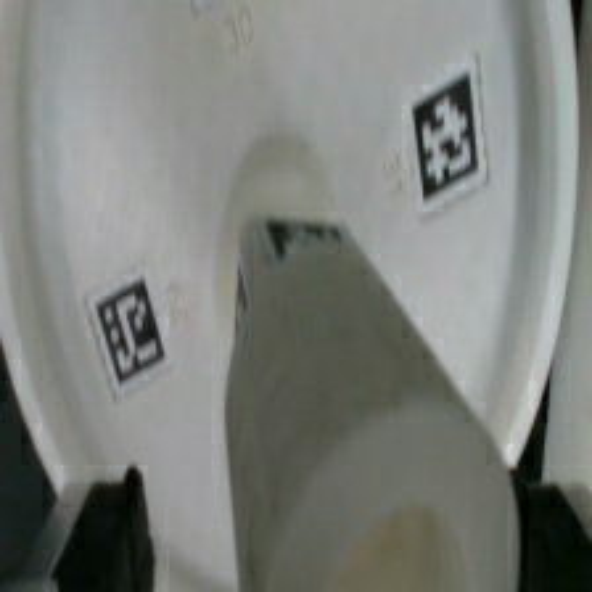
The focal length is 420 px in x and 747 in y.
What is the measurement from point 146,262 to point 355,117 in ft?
0.276

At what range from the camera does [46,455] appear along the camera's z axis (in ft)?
0.516

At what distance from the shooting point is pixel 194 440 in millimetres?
176

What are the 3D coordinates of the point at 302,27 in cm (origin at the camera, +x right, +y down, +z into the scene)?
(0.1, -5.1, 14.3)

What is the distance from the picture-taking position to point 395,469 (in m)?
0.074

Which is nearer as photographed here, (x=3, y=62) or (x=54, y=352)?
(x=3, y=62)

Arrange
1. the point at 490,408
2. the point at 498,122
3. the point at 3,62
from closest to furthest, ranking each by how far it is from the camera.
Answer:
1. the point at 3,62
2. the point at 498,122
3. the point at 490,408

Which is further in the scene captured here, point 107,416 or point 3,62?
point 107,416

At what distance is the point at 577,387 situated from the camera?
0.156m

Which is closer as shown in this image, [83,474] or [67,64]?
[67,64]

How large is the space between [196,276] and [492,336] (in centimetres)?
11.9

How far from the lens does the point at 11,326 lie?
0.147m

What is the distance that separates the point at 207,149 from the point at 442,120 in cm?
8.5

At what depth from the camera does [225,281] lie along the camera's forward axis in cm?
16.2

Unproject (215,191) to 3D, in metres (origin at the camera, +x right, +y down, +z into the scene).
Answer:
(-0.031, -0.021, 0.154)

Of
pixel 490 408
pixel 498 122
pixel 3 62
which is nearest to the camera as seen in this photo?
pixel 3 62

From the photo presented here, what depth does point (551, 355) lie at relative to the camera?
0.520 ft

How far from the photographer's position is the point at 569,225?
15.0cm

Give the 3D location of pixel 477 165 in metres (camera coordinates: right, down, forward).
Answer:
(0.065, -0.026, 0.155)

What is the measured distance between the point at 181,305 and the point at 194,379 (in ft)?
0.061

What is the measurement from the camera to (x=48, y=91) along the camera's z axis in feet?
0.471

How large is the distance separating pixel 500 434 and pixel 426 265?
0.169 ft
